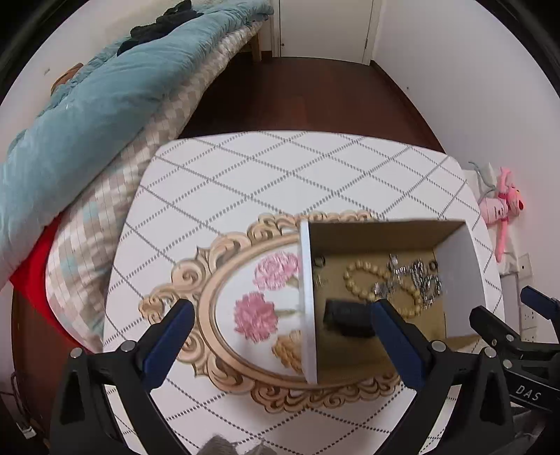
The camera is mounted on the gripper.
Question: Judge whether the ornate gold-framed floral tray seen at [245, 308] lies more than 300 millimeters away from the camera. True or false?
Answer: false

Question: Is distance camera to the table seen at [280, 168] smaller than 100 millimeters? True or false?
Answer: false

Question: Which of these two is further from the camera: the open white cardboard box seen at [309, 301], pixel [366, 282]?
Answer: pixel [366, 282]

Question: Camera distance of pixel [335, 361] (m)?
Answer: 0.175 meters

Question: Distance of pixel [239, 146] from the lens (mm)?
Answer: 293 millimeters

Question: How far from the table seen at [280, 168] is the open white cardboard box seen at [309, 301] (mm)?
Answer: 192 millimeters

